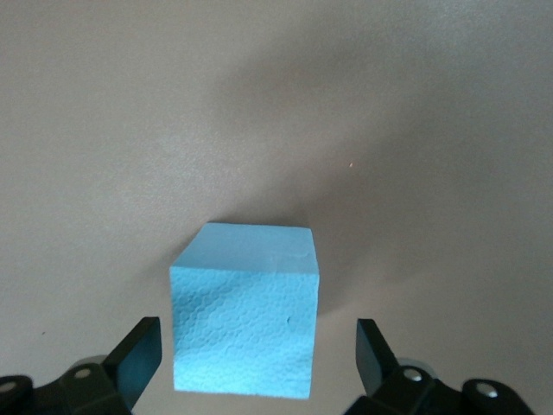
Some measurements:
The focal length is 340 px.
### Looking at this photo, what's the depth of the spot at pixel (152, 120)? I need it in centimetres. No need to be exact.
about 18 cm

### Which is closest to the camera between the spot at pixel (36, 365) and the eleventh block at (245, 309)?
the eleventh block at (245, 309)

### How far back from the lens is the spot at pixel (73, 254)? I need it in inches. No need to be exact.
about 8 in

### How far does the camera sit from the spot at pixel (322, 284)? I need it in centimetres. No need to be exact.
about 20 cm

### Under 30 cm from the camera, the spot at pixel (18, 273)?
yes

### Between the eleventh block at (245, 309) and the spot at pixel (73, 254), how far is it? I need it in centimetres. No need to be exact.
about 12 cm

